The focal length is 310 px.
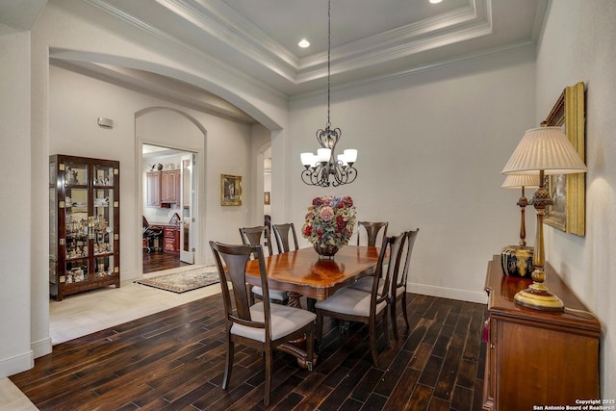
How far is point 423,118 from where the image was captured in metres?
4.34

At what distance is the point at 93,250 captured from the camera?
4.47 metres

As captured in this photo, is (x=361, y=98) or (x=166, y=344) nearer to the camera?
(x=166, y=344)

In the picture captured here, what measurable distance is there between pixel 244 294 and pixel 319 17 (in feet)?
10.6

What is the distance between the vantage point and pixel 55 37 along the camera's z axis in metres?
2.63

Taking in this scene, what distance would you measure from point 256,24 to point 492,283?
368 centimetres

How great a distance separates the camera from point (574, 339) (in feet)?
4.25

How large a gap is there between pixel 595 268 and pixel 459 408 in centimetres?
121

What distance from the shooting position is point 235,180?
699 centimetres

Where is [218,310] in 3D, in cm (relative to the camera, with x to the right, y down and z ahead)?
(-108, 127, 376)

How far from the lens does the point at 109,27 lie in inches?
117

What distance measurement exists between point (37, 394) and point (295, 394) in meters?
1.78

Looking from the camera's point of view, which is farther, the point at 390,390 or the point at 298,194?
the point at 298,194

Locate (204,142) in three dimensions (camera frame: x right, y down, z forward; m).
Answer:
(-2.15, -1.30, 6.42)

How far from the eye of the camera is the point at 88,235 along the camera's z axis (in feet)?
14.5

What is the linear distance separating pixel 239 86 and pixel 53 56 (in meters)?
2.21

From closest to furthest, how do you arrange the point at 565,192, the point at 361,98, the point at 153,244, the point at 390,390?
the point at 565,192 < the point at 390,390 < the point at 361,98 < the point at 153,244

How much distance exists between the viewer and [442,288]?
422 centimetres

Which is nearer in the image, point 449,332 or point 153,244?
point 449,332

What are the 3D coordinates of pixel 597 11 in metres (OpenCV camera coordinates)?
(1.37, -0.92, 1.46)

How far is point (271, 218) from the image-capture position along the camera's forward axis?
561cm

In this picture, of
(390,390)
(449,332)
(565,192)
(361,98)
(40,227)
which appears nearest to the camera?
(565,192)

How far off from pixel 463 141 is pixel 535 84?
96 cm
